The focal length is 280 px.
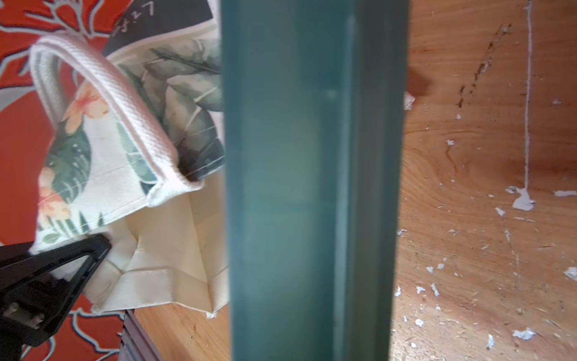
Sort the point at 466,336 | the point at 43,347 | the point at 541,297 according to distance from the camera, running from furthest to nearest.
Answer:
the point at 43,347 → the point at 466,336 → the point at 541,297

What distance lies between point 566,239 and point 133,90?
270 mm

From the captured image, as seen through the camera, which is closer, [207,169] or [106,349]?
[207,169]

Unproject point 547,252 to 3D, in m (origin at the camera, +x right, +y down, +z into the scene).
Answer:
(0.157, 0.041, 0.158)

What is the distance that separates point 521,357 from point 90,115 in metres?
0.308

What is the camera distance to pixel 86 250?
0.241 m

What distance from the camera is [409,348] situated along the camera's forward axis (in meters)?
0.210

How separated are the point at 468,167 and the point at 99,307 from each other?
0.324m

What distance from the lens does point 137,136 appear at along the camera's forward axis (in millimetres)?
170

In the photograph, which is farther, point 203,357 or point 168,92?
point 203,357

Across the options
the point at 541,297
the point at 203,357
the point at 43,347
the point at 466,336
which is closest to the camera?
the point at 541,297

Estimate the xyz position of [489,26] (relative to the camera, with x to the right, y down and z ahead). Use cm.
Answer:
(14.5, -10.3, 18.8)

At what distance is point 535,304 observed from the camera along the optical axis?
0.160 metres

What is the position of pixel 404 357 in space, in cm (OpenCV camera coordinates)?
(9.1, 12.8, 21.2)

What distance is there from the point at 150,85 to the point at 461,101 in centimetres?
21.9

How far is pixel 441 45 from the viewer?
8.31 inches

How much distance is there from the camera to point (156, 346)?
50.9 cm

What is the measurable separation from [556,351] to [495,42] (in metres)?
0.186

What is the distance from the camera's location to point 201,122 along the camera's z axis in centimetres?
18.7

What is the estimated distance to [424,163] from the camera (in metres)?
0.213

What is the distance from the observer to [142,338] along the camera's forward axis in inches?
21.63

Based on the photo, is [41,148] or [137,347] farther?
[137,347]

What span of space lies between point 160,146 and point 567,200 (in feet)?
0.790
